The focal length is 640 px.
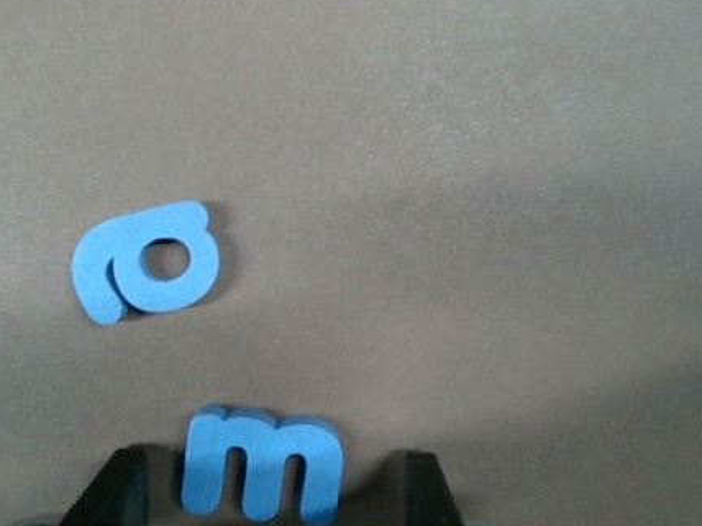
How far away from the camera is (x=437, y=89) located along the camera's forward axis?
0.153m

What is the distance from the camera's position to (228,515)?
0.501 ft

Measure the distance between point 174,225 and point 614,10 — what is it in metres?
0.117

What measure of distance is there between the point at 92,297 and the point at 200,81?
5.6 cm

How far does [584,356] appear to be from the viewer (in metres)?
0.160

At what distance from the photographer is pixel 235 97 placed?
0.485 feet

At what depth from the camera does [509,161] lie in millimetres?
155

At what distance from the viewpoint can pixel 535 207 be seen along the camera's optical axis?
6.17 inches

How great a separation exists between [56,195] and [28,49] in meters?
0.034

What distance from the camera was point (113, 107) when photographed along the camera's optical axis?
145 mm

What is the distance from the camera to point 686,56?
15.9 centimetres

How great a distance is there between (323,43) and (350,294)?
0.196 feet

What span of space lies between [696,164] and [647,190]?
1.4 centimetres

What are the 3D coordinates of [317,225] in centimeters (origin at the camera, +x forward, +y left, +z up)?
(15.1, 0.8, 0.9)

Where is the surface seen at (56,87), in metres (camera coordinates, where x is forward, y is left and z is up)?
(0.143, 0.069, 0.041)

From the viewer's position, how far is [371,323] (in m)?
0.154

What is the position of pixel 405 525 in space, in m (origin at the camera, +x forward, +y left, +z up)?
(0.157, -0.013, -0.064)

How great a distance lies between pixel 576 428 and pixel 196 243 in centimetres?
10.3
